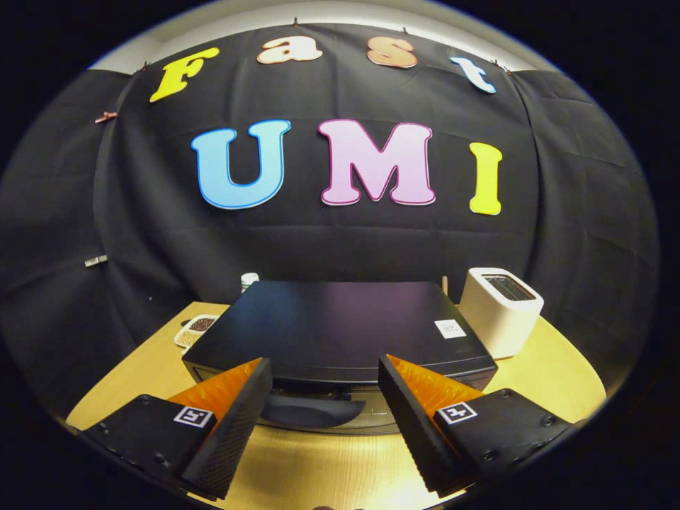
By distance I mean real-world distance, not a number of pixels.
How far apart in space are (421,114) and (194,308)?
3.343 ft

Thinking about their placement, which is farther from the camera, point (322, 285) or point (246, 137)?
point (246, 137)

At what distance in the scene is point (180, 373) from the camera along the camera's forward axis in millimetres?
322

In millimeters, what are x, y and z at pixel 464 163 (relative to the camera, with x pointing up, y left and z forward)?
(356, -421, 644)

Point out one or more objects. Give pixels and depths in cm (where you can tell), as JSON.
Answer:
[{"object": "wooden table", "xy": [547, 382]}, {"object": "small white-capped container", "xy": [250, 280]}, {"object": "door handle", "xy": [310, 411]}, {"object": "white pop-up toaster", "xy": [500, 309], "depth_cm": 35.1}, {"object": "black toaster oven", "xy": [336, 325], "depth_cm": 25.0}]

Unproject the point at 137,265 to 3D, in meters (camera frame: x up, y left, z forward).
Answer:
(-0.032, 0.733, 0.603)

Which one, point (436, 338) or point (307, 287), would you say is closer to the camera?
point (436, 338)

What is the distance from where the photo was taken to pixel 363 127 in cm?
60.4

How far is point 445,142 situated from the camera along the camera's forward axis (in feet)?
2.04

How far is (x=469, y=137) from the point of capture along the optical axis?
2.025ft

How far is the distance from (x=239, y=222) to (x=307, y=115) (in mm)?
441

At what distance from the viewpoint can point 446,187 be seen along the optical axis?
26.25 inches

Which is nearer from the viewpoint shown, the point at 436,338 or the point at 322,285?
the point at 436,338

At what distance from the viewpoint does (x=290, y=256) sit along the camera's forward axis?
27.77 inches

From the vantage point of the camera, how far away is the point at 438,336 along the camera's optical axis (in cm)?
21.7

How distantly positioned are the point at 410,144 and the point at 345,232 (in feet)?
1.27

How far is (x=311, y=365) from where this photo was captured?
18.6 centimetres

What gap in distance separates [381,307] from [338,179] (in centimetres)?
49.5
